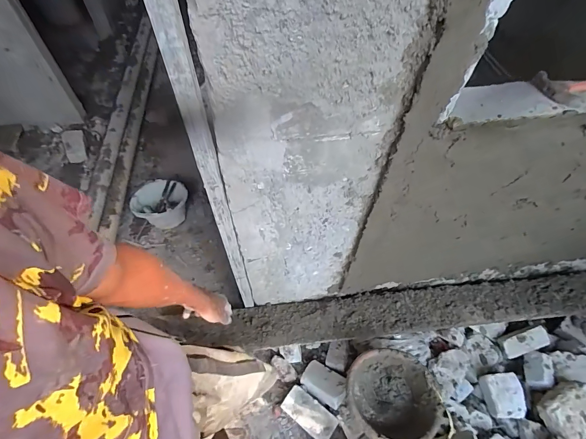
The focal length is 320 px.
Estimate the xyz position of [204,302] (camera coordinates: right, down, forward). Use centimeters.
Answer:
(-16.7, 15.7, 60.8)

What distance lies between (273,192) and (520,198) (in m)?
0.672

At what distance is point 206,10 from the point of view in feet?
1.360

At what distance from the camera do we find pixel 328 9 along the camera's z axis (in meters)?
0.428

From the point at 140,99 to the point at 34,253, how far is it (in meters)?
2.046

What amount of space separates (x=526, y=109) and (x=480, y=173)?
0.156 m

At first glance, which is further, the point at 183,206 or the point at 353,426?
the point at 183,206

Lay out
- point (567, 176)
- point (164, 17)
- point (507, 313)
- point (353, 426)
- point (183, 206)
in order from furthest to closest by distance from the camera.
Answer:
1. point (183, 206)
2. point (507, 313)
3. point (353, 426)
4. point (567, 176)
5. point (164, 17)

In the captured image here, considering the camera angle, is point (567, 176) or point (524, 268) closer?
point (567, 176)

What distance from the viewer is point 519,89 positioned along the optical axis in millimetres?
654

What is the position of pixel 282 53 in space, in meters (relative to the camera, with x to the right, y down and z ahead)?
(-0.016, -0.238, 0.470)

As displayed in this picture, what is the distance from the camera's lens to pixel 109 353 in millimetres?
265

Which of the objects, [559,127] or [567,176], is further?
[567,176]

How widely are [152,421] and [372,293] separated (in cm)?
103.1

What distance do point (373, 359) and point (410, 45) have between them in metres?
0.942

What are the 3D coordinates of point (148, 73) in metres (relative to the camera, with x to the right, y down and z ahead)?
(-0.905, -0.907, 2.042)

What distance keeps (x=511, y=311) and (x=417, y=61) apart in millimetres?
1187

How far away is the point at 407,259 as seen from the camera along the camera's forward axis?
3.625 ft

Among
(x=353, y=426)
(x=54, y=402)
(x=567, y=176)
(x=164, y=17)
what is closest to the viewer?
(x=54, y=402)

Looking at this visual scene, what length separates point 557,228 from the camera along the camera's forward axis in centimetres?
106.7

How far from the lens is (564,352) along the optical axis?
48.76 inches

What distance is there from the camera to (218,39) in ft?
1.458

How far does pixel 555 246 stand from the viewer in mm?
1185
